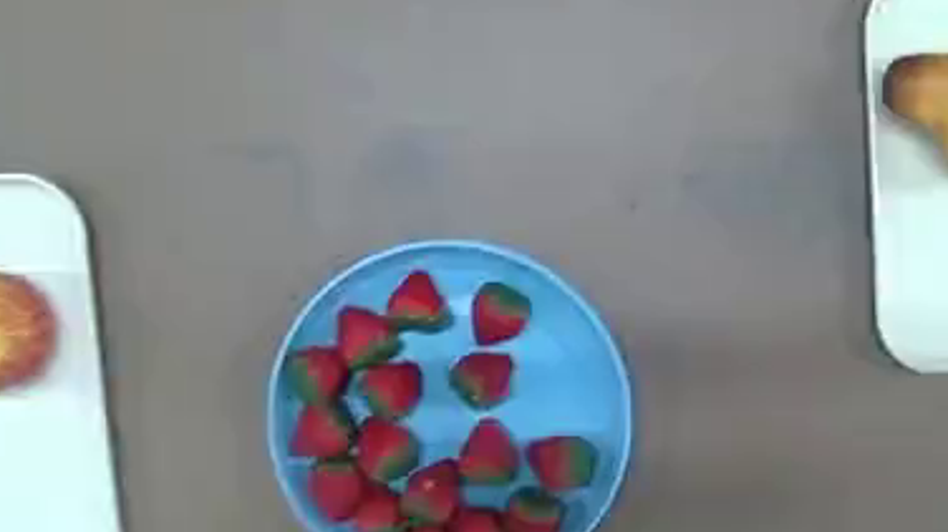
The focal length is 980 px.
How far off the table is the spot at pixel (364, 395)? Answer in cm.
Roughly 3.2 cm.

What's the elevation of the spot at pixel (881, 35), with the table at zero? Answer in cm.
Roughly 0.0 cm.

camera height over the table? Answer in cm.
Roughly 54.5 cm.

